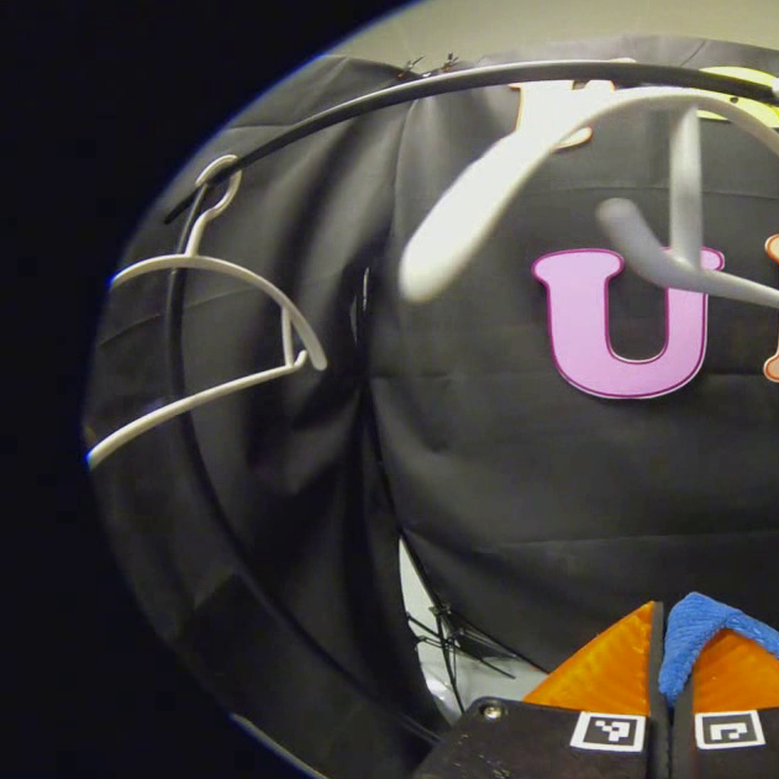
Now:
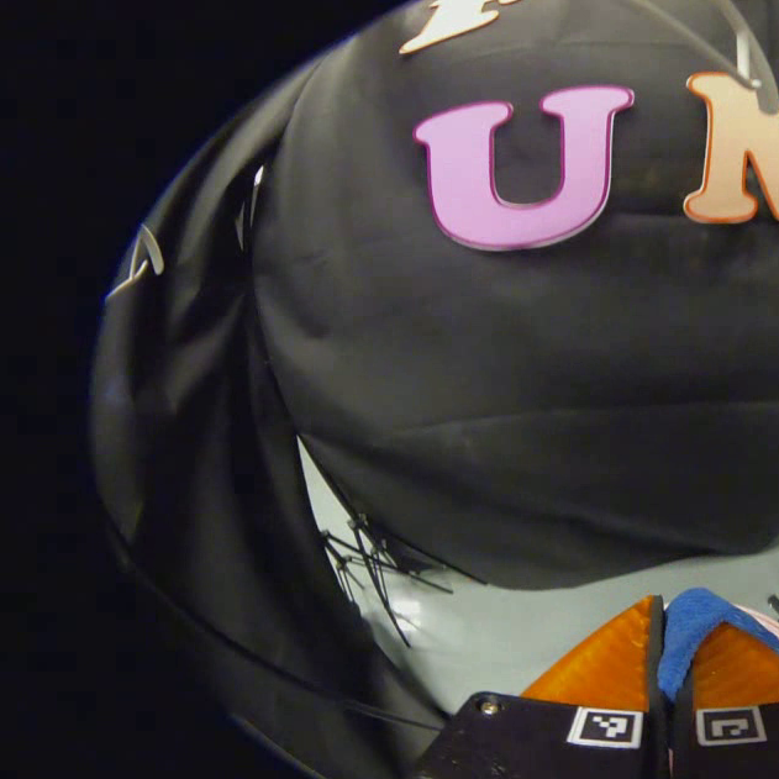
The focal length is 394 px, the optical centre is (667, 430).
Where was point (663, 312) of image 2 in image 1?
[744, 455]
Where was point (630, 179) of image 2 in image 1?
[720, 341]
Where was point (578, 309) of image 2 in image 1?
[676, 451]
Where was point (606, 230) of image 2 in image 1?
[699, 385]
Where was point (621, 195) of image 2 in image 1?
[713, 357]
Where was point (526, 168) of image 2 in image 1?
[632, 319]
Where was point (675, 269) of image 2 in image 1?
[755, 419]
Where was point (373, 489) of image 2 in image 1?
[466, 586]
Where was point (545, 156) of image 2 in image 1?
[647, 307]
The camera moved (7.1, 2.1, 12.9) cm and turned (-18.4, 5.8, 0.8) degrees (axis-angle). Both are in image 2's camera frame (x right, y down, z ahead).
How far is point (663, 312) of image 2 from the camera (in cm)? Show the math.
Same point in image 1: (744, 455)
Lens distortion: too large to triangulate
Depth: about 54.8 cm
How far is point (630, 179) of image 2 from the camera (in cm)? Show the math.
Same point in image 1: (720, 341)
Lens distortion: too large to triangulate
Depth: about 41.4 cm
